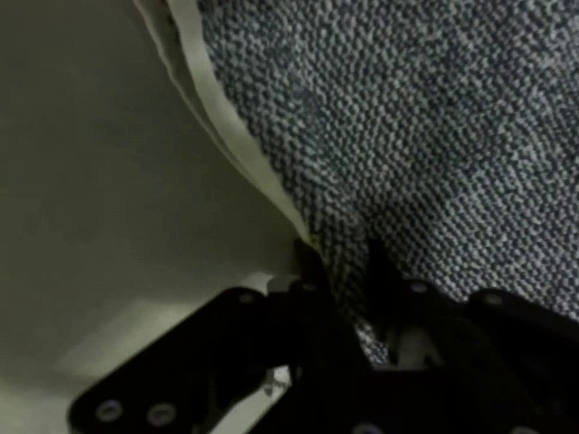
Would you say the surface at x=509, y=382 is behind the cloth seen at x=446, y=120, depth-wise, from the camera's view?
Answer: no
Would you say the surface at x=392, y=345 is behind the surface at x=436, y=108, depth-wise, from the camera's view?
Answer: no
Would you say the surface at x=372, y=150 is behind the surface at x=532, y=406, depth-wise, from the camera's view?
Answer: yes
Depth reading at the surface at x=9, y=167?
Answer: 15.7 centimeters
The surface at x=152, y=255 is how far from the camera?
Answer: 17.2 centimeters
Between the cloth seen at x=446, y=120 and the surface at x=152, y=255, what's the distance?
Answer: 12.2 centimeters
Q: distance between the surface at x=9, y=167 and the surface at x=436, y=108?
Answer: 15.7 centimeters
